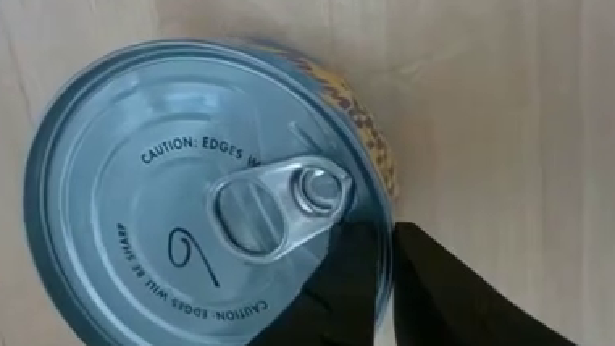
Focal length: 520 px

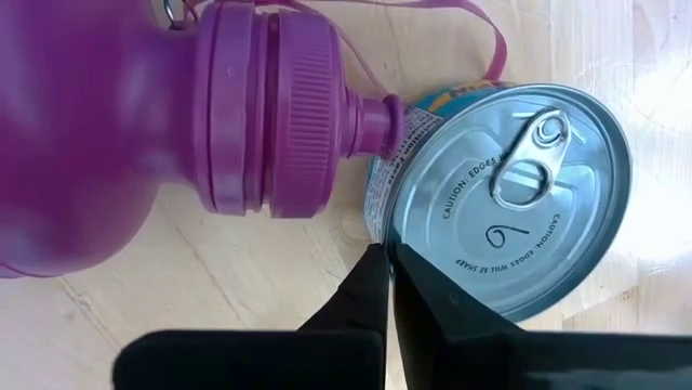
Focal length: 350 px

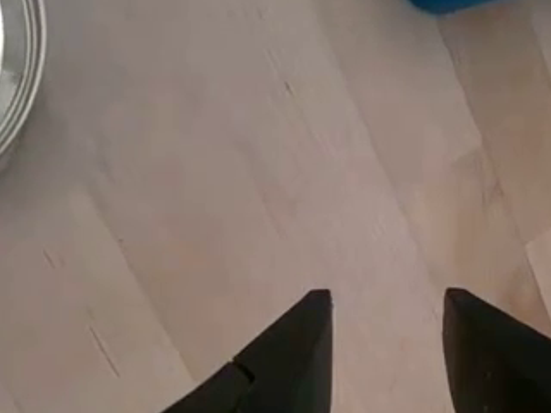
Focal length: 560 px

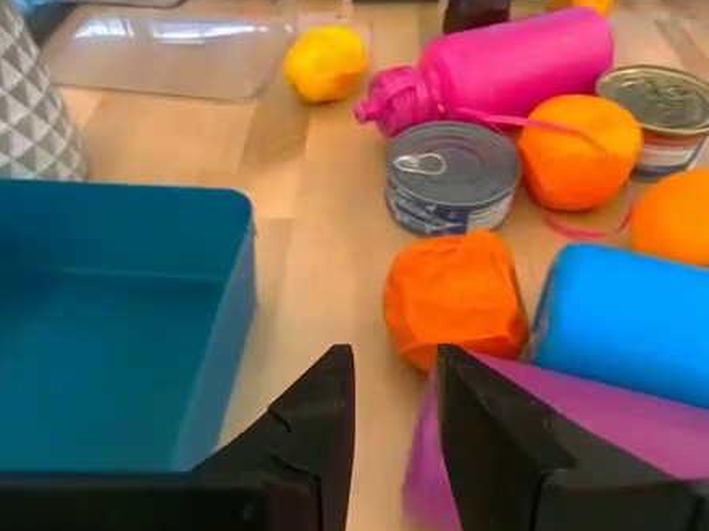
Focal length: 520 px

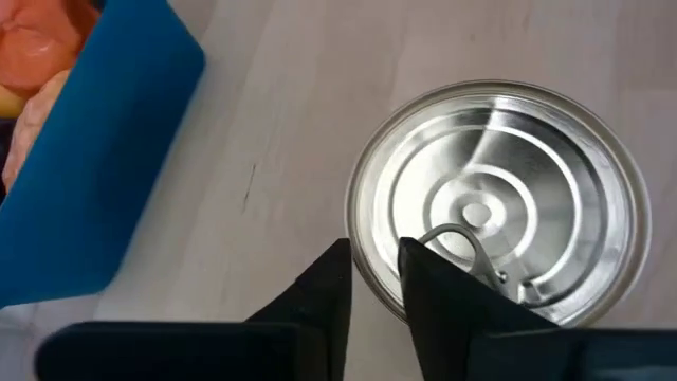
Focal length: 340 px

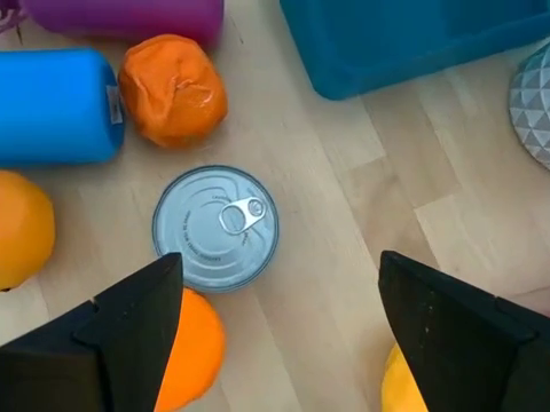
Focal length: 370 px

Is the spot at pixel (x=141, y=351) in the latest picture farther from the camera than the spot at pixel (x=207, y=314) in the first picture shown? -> no
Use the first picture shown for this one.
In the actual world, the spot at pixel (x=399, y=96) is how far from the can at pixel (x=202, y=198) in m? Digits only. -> 0.056
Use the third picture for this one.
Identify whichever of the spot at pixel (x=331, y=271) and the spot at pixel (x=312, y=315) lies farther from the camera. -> spot at pixel (x=331, y=271)
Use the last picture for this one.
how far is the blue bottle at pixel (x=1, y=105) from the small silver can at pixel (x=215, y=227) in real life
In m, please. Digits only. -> 0.148
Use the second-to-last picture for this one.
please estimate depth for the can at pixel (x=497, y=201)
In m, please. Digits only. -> 0.130
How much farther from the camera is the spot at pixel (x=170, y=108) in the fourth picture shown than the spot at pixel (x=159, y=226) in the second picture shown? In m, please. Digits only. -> 0.309
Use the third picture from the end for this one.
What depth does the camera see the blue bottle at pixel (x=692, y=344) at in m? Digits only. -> 0.211
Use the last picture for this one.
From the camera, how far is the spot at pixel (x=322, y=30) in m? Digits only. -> 0.246
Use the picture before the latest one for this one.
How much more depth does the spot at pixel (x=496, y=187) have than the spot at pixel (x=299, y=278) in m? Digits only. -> 0.052
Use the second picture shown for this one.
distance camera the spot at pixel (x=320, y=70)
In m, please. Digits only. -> 0.077
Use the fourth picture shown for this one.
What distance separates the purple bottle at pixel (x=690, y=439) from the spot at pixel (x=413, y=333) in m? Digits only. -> 0.110
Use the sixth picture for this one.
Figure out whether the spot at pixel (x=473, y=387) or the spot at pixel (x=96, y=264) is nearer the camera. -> spot at pixel (x=473, y=387)
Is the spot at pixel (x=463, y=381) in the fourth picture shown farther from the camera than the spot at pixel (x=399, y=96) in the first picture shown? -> no
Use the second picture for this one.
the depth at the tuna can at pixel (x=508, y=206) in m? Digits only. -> 0.122
